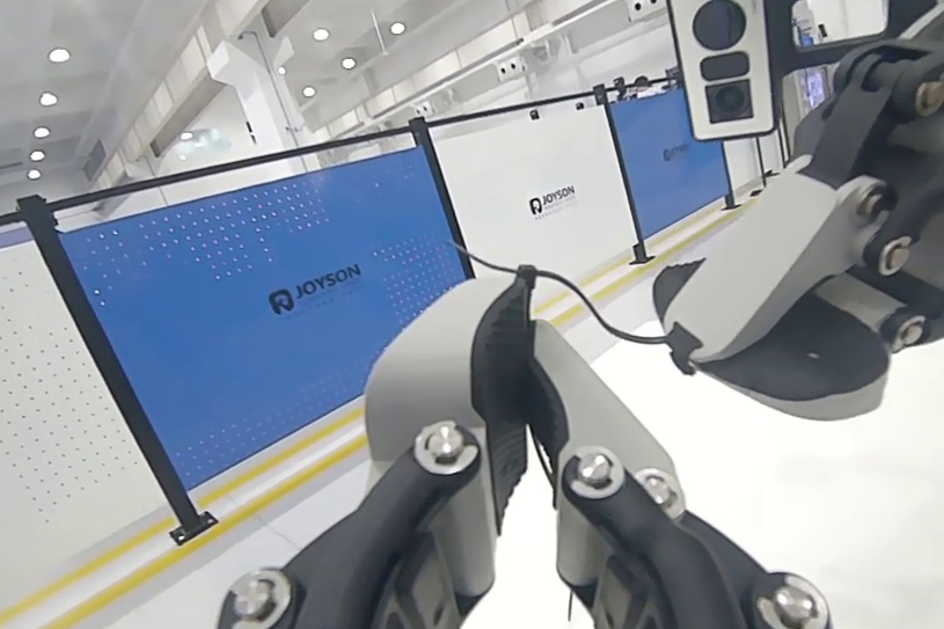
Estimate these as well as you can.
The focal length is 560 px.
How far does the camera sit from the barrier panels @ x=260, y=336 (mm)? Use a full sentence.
From the viewpoint of this photo, the barrier panels @ x=260, y=336 is 2100 millimetres away.

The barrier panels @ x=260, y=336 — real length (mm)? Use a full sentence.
The overall length of the barrier panels @ x=260, y=336 works out to 1445 millimetres.

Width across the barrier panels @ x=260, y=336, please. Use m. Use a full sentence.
The estimated width of the barrier panels @ x=260, y=336 is 0.939 metres.

